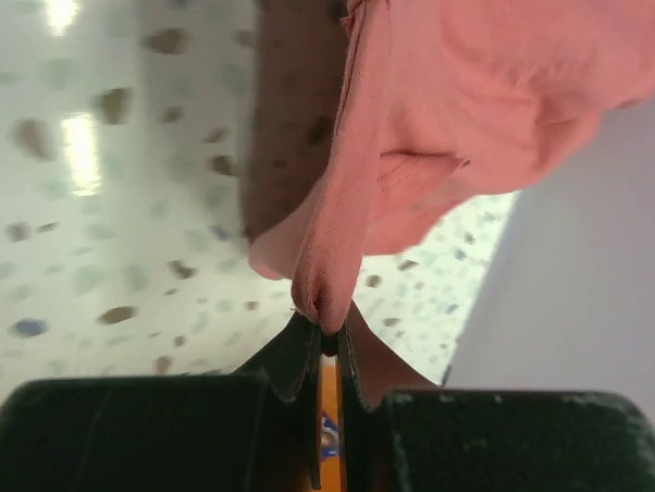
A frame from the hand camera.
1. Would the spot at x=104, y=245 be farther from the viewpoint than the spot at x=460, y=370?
no
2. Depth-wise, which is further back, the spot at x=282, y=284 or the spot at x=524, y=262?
the spot at x=524, y=262
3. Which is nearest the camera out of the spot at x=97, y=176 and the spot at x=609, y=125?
the spot at x=97, y=176
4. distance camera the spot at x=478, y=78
29.9 centimeters
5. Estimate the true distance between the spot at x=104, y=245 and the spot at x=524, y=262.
47.8 centimeters
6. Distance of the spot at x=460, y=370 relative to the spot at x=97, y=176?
59.2 centimeters
